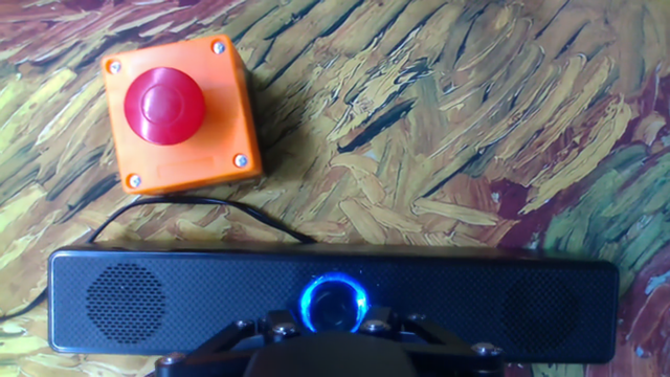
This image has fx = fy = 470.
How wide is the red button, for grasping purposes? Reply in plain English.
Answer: Roughly 39 mm.
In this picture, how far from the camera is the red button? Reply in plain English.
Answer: The red button sits about 236 mm away.
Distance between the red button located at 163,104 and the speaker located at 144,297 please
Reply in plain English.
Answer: Close to 110 mm.
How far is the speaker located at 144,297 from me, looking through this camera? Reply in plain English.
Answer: 265 mm from the camera.
